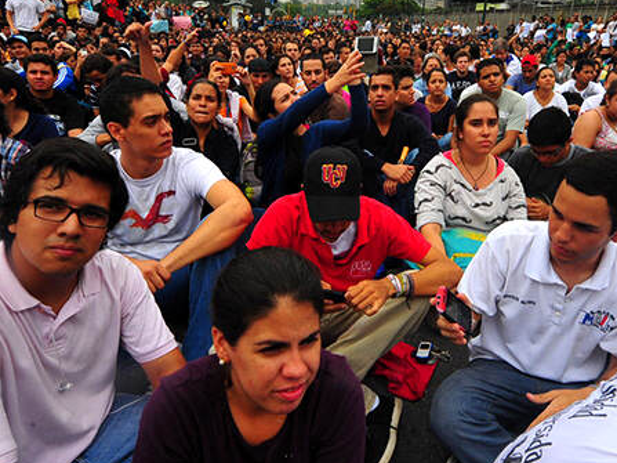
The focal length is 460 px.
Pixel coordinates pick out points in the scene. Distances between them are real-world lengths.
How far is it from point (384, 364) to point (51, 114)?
4.87 m

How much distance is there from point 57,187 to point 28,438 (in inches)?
35.8

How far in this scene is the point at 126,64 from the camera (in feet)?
18.9

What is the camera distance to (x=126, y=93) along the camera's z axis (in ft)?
9.06

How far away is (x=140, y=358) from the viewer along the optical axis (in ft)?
6.54

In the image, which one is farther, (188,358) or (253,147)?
(253,147)

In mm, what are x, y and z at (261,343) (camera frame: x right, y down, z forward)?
(-131, 318, 1344)

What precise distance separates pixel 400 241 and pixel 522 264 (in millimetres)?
745

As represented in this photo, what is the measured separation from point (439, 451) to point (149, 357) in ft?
5.52

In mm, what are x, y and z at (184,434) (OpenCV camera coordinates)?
(-367, 603, 1417)

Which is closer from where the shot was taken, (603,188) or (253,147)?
(603,188)

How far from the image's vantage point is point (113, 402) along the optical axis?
2135mm

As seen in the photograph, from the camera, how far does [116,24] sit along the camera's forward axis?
52.7 feet

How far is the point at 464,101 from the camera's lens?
11.9 feet

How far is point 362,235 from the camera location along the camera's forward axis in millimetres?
2721

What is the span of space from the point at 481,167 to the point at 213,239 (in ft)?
7.05

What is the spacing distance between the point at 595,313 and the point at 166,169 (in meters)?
2.59

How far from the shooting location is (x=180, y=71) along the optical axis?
936cm

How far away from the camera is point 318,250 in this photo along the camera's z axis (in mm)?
2771

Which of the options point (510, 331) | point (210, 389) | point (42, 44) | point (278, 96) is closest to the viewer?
point (210, 389)

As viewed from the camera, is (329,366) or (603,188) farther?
(603,188)

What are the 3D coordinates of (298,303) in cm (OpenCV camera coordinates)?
(-2, 21, 135)

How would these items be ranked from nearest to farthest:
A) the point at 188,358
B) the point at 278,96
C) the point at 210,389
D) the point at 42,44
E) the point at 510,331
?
1. the point at 210,389
2. the point at 510,331
3. the point at 188,358
4. the point at 278,96
5. the point at 42,44
